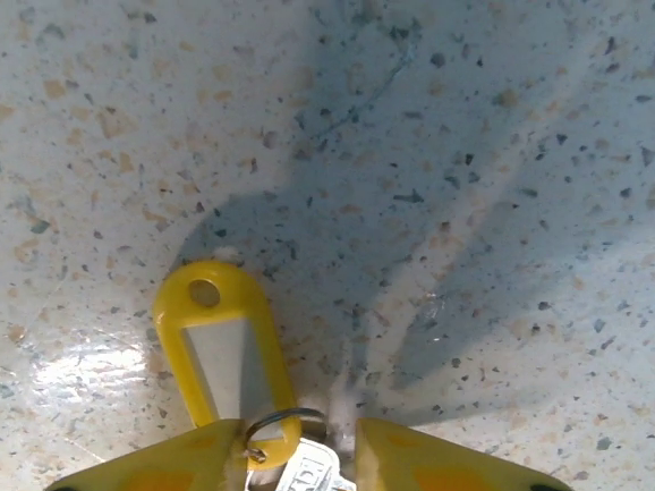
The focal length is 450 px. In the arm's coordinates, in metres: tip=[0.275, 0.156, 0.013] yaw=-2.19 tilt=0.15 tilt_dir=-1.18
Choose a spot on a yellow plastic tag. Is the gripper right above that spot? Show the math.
Yellow plastic tag: at (219, 350)
Going straight down, the gripper lands at: (299, 434)
Error right in the picture ≈ -0.015 m
Error up in the picture ≈ 0.021 m
Picture right, in the arm's axes = (cos(yaw), sin(yaw)) = (cos(-2.19), sin(-2.19)) = (-0.580, -0.814)
Picture up, in the arm's axes = (-sin(yaw), cos(yaw)) = (0.814, -0.580)
Move = error right * picture right + error up * picture up = -0.015 * (-0.580, -0.814) + 0.021 * (0.814, -0.580) = (0.026, 0.000) m
New position = tip + move = (0.275, 0.156) + (0.026, 0.000) = (0.301, 0.156) m
Distance to move = sqrt(0.026^2 + 0.000^2) = 0.026 m
Lined up (within 0.02 m)? 0.026 >= 0.02, so no
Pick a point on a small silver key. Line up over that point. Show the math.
Small silver key: at (298, 489)
Going straight down, the gripper lands at: (299, 434)
Error right in the picture ≈ 0.000 m
Error up in the picture ≈ -0.017 m
Picture right, in the arm's axes = (cos(yaw), sin(yaw)) = (cos(-2.19), sin(-2.19)) = (-0.580, -0.814)
Picture up, in the arm's axes = (-sin(yaw), cos(yaw)) = (0.814, -0.580)
Move = error right * picture right + error up * picture up = 0.000 * (-0.580, -0.814) + (-0.017) * (0.814, -0.580) = (-0.014, 0.010) m
New position = tip + move = (0.275, 0.156) + (-0.014, 0.010) = (0.261, 0.166) m
Distance to move = sqrt((-0.014)^2 + 0.010^2) = 0.017 m
Already lined up (within 0.02 m)? 0.017 < 0.02, so yes
